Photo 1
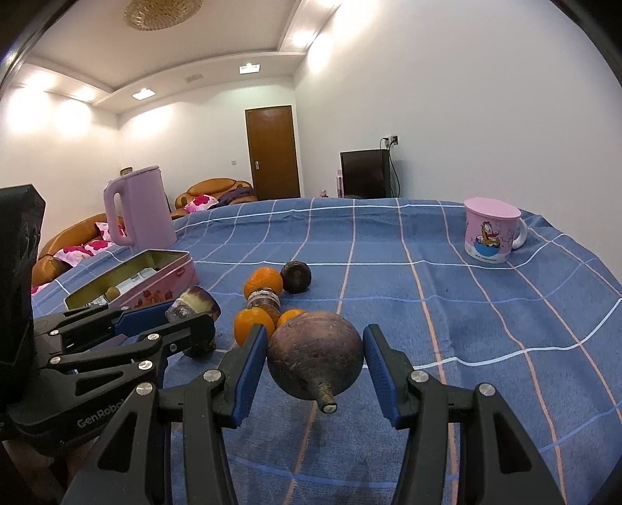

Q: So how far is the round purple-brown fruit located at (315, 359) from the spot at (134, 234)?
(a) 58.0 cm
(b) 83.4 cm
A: (a)
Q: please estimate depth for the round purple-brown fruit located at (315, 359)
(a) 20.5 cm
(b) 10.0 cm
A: (b)
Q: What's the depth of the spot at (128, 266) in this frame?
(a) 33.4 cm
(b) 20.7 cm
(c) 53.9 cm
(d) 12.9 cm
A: (a)
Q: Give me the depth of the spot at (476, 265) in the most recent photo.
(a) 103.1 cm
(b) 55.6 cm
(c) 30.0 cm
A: (c)
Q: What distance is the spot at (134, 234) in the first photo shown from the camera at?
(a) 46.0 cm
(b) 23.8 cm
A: (a)
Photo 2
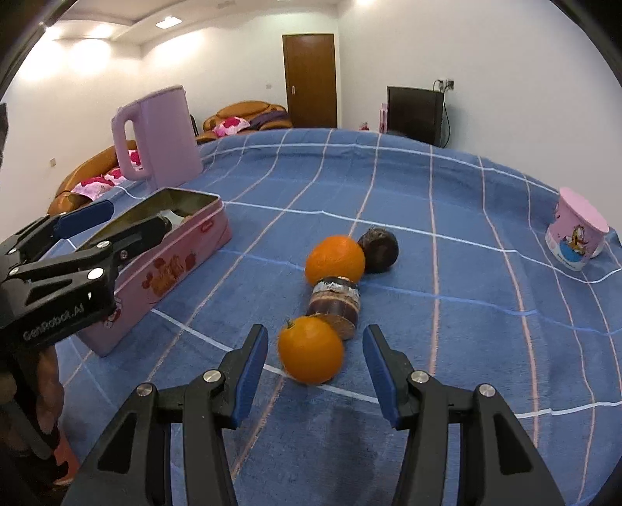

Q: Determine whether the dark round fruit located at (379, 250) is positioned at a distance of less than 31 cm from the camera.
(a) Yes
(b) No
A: (a)
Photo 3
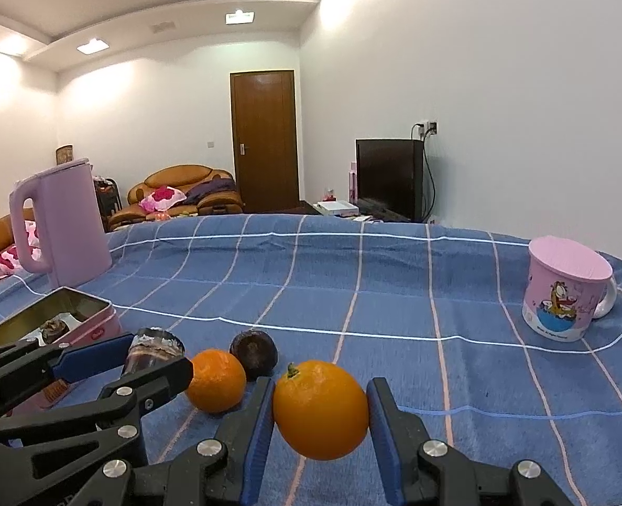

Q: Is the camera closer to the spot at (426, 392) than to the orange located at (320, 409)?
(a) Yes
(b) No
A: (b)
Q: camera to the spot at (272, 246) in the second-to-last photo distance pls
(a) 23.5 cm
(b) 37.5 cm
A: (a)
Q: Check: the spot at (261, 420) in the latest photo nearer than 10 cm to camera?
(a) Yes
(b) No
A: (a)
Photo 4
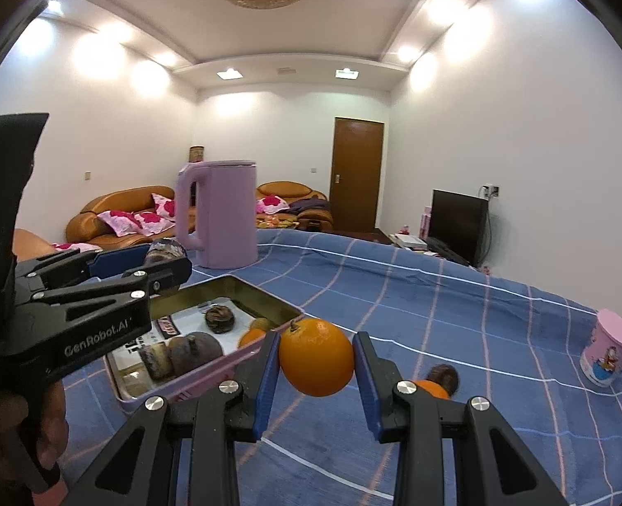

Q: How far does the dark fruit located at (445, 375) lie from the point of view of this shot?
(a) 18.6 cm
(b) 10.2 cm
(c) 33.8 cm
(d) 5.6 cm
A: (a)
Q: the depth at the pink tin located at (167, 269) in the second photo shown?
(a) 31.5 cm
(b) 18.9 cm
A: (b)
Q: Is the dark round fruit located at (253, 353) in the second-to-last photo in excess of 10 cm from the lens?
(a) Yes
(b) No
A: (a)
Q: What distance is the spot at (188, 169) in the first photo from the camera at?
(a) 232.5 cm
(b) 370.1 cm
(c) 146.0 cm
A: (b)
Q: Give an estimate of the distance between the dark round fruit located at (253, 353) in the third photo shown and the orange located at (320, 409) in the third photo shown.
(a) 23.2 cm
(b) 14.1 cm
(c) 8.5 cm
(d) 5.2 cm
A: (b)
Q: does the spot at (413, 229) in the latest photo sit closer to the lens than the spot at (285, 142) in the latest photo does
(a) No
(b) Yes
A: (b)
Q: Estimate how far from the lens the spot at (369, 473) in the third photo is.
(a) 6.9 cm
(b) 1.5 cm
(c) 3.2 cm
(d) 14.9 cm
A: (d)
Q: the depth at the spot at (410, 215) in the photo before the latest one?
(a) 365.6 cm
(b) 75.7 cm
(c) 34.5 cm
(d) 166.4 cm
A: (d)
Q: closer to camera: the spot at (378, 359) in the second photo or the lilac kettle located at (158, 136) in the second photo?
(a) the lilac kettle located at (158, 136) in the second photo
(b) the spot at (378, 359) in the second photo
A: (b)
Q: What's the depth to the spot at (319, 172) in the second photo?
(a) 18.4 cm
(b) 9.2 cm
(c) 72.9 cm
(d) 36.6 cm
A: (d)
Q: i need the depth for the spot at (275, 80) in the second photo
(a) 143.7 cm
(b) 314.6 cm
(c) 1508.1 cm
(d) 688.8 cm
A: (b)
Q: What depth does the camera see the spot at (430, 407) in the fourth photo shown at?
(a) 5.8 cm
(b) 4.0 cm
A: (a)
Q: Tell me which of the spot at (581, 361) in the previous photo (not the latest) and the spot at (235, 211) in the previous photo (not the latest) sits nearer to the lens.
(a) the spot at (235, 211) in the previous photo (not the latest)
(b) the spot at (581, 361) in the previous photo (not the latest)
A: (b)
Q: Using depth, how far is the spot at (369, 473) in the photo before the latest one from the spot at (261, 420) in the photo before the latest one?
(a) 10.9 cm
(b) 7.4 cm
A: (a)
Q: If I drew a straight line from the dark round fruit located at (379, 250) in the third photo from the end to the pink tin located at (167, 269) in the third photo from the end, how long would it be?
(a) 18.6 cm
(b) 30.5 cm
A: (a)
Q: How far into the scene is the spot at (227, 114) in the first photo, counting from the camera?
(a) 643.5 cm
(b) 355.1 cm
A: (b)
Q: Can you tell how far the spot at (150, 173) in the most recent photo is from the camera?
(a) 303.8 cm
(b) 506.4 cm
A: (a)
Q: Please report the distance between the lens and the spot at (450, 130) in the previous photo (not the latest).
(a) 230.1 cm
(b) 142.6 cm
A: (b)
